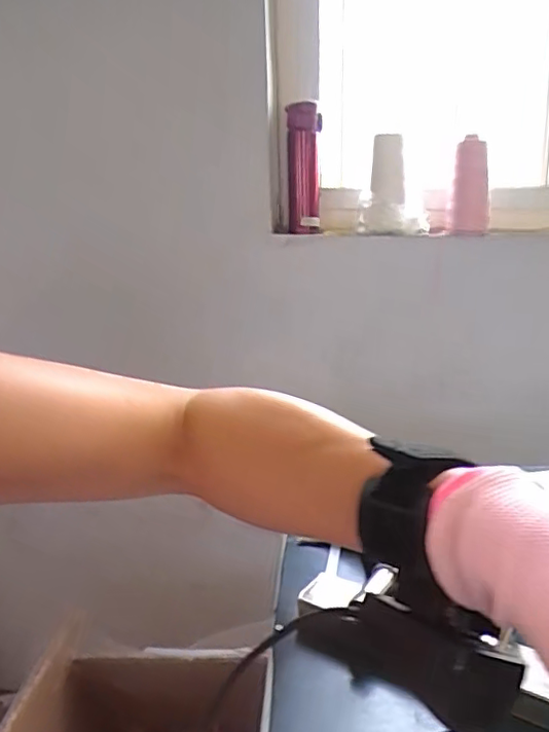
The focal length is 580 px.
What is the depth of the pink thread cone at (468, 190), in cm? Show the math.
Edges: (473, 134), (468, 234)
Physical span ~ 17.7 cm
Apparent span = sqrt((473 - 468)**2 + (234 - 134)**2) = 100 px
Distance from the camera = focal length * physical span / apparent span = 580 * 17.7 / 100 = 102.7 cm
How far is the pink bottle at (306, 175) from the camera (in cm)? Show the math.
Edges: (303, 100), (307, 233)
Physical span ~ 22.8 cm
Apparent span = sqrt((307 - 303)**2 + (233 - 100)**2) = 133 px
Distance from the camera = focal length * physical span / apparent span = 580 * 22.8 / 133 = 99.4 cm
